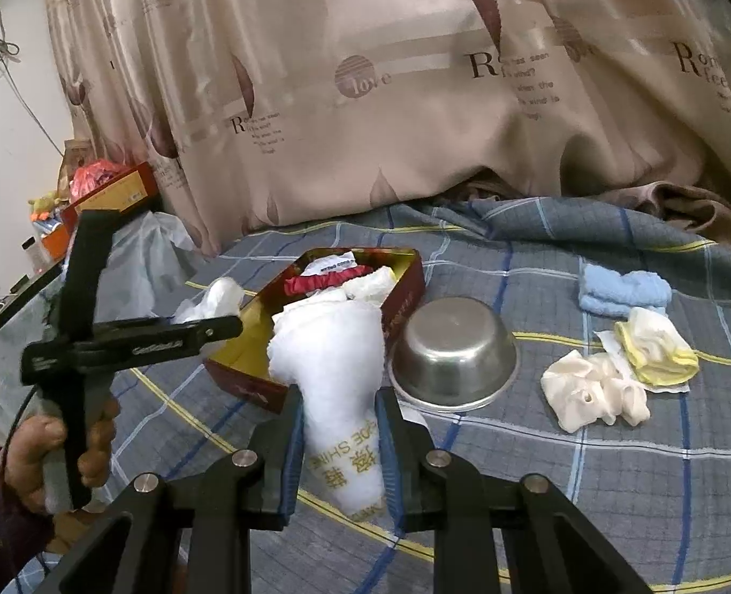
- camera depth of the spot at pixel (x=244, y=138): 0.65 m.
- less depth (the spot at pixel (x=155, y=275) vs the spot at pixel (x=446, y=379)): The spot at pixel (x=446, y=379).
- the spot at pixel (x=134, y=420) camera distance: 0.31 m.
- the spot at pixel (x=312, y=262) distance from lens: 0.45 m.
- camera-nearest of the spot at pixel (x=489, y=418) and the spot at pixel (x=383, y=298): The spot at pixel (x=489, y=418).
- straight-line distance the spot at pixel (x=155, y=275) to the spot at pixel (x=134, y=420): 0.75 m.
